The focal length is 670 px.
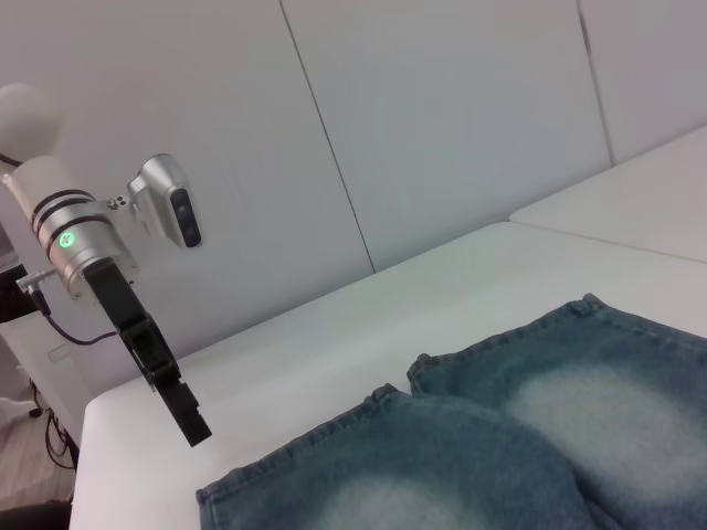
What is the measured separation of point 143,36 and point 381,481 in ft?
1.801

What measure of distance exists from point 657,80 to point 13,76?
0.823m

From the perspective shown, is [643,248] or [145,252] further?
[145,252]

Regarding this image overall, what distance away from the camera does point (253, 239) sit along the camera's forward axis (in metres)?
0.834

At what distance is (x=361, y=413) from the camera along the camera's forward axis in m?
0.543

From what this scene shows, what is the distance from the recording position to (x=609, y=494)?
378 millimetres

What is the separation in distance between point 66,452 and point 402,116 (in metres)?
1.880

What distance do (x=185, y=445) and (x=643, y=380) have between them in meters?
0.390

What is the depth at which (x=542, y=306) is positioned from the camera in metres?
0.626

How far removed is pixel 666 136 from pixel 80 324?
33.04 inches

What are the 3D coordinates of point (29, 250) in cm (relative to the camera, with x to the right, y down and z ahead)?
(-37.1, -1.8, 75.7)

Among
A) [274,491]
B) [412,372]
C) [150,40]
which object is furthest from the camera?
[150,40]

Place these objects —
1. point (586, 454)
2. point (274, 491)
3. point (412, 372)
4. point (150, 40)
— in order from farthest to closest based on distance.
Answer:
point (150, 40) > point (412, 372) > point (274, 491) > point (586, 454)

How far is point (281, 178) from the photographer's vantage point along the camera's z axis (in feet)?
2.712

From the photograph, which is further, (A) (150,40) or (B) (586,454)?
(A) (150,40)

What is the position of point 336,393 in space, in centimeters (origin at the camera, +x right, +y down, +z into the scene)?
(-2.2, 11.4, 60.1)

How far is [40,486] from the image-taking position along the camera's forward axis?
204.6 cm

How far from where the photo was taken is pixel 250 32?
2.537 ft

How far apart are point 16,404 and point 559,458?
2732mm

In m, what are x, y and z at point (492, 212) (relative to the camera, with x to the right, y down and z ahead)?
(0.183, -0.075, 0.930)

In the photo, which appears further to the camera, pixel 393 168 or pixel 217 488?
pixel 393 168

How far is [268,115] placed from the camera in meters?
0.804

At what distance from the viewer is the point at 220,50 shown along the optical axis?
76.8cm
